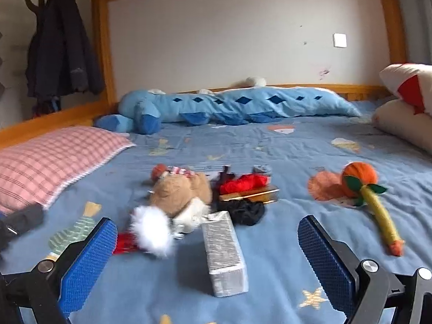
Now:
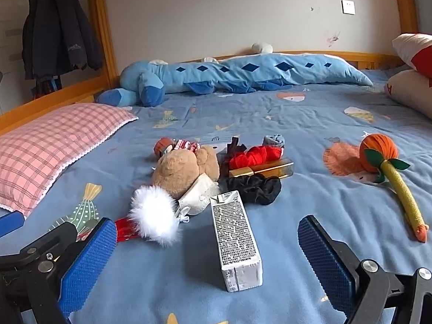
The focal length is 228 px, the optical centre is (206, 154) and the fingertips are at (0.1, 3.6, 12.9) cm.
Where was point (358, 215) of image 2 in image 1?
[336, 234]
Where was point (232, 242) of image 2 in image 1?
[220, 252]
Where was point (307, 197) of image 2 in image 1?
[289, 219]
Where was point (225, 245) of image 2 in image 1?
[214, 255]
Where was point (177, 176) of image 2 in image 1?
[173, 198]
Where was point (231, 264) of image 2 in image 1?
[219, 269]
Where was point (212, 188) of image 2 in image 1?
[204, 210]
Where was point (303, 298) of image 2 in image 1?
[283, 303]
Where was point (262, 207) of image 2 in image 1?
[248, 227]
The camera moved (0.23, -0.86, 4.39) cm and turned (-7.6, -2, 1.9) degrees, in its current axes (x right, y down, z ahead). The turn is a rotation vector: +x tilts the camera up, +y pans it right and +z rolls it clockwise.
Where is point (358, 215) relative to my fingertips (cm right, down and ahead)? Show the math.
In image 1: (336, 234)
Lens distortion: too large to triangulate
Depth ≈ 26.4 cm
Right of the camera ≈ 21.8 cm
Down from the camera ≈ 8.6 cm
Offset = (right, down, depth) - fingertips = (21.8, 8.6, 26.4) - (0.1, 3.6, 12.9) = (21.7, 5.0, 13.5) cm
Between the fingers? no
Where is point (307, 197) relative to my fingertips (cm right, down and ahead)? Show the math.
In image 1: (289, 219)
Lens distortion: too large to triangulate
Depth ≈ 32.4 cm
Right of the camera ≈ 15.7 cm
Down from the camera ≈ 6.5 cm
Offset = (right, down, depth) - fingertips = (15.7, 6.5, 32.4) - (0.1, 3.6, 12.9) = (15.6, 2.9, 19.5) cm
Between the fingers? no
